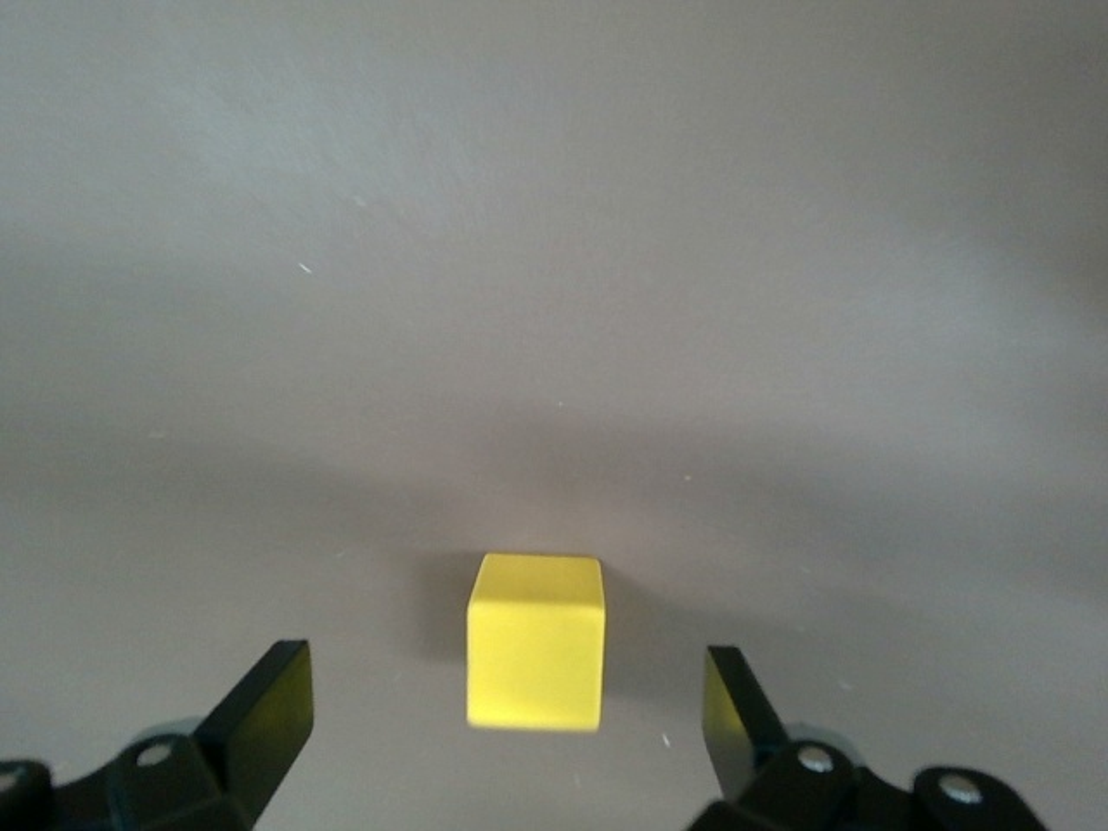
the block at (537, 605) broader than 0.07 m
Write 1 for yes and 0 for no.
0

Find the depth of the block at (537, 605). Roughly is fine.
0.23 m

